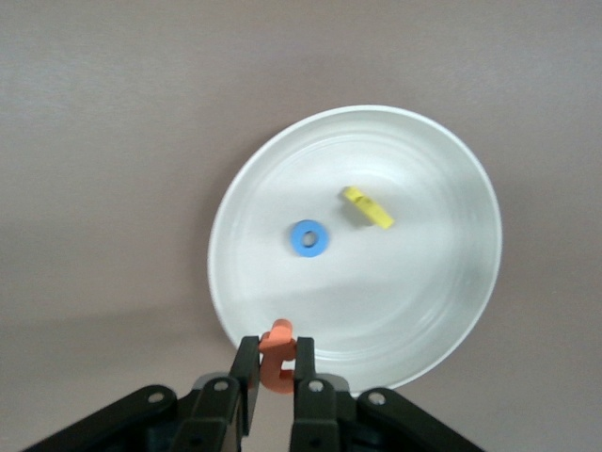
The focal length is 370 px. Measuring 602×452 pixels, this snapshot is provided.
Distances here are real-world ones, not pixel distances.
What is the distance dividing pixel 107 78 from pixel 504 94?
0.865ft

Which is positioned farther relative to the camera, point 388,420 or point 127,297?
point 127,297

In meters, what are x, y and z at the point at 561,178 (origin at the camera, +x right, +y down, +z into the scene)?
(0.198, -0.038, 0.277)

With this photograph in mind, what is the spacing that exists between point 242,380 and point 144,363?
0.553ft

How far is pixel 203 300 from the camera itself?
255 millimetres

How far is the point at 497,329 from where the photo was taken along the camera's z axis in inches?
11.70

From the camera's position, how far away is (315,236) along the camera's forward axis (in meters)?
0.251

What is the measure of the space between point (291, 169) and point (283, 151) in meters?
0.014

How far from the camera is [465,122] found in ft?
0.841

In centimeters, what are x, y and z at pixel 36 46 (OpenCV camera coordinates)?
(-15.4, -10.4, 20.8)

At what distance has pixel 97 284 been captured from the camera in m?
0.241

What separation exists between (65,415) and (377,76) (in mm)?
321

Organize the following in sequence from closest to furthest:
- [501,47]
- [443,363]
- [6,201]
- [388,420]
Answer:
1. [388,420]
2. [6,201]
3. [501,47]
4. [443,363]

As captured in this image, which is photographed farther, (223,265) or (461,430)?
(461,430)

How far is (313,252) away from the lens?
25.0 cm

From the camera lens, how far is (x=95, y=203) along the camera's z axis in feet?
0.756

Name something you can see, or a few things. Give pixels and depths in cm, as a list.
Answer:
- beige plate [441,311]: 27.3 cm

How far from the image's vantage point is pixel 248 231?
0.237 metres
